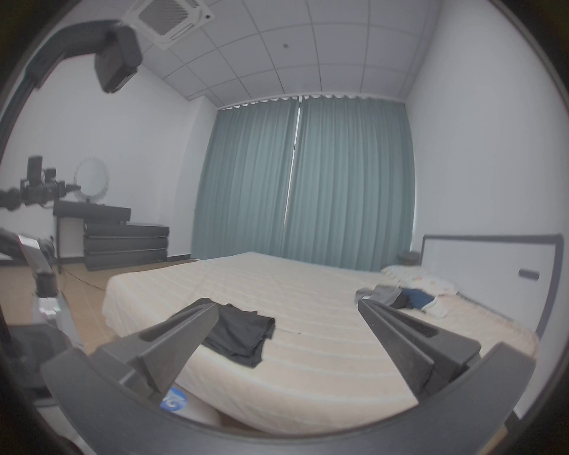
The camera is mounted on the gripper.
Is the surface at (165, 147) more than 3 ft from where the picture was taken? Yes.
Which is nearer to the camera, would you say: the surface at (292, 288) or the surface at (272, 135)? The surface at (292, 288).
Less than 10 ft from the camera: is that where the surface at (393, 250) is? Yes.
